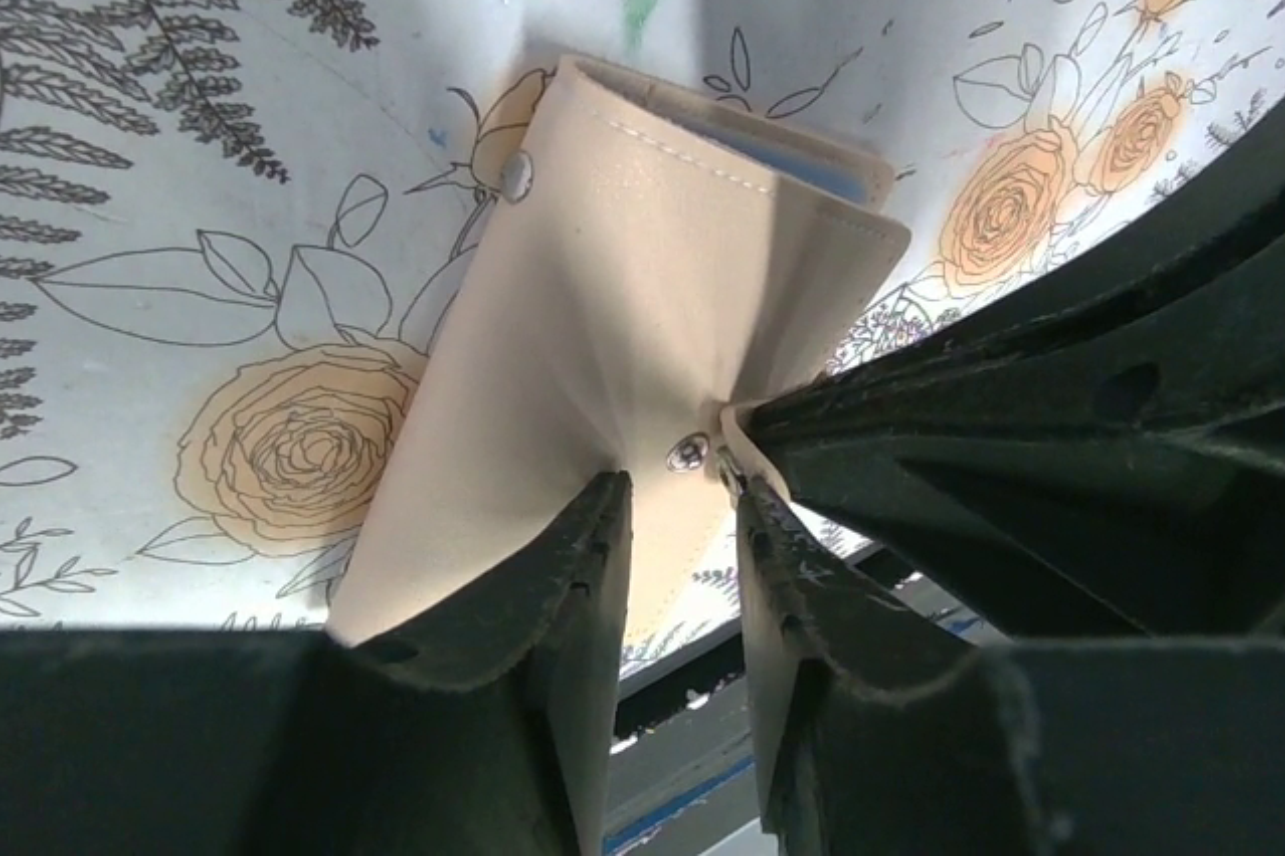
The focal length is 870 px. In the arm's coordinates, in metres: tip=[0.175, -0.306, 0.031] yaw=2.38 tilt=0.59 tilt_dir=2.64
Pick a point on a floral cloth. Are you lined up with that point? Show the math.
Floral cloth: at (188, 91)
Going straight down, the gripper lands at: (664, 474)
Gap right in the image ≈ -0.048 m
Gap up in the image ≈ 0.075 m
Image right, in the arm's axes = (cos(yaw), sin(yaw)) = (cos(2.38), sin(2.38)) = (-0.724, 0.690)
Image up, in the arm's axes = (-sin(yaw), cos(yaw)) = (-0.690, -0.724)
Move = gap right × image right + gap up × image up = -0.048 × (-0.724, 0.690) + 0.075 × (-0.690, -0.724) = (-0.017, -0.087) m
Target = tip + move = (0.175, -0.306) + (-0.017, -0.087) = (0.158, -0.393) m
Distance to move = √((-0.017)² + (-0.087)²) = 0.089 m
Lined up (within 0.02 m)? 0.089 ≥ 0.02, so no
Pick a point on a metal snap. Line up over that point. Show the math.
Metal snap: at (519, 167)
Going straight down, the gripper lands at: (664, 474)
Gap right in the image ≈ -0.016 m
Gap up in the image ≈ 0.061 m
Image right, in the arm's axes = (cos(yaw), sin(yaw)) = (cos(2.38), sin(2.38)) = (-0.724, 0.690)
Image up, in the arm's axes = (-sin(yaw), cos(yaw)) = (-0.690, -0.724)
Move = gap right × image right + gap up × image up = -0.016 × (-0.724, 0.690) + 0.061 × (-0.690, -0.724) = (-0.031, -0.055) m
Target = tip + move = (0.175, -0.306) + (-0.031, -0.055) = (0.144, -0.361) m
Distance to move = √((-0.031)² + (-0.055)²) = 0.063 m
Lined up to begin with (within 0.02 m)? 0.063 ≥ 0.02, so no
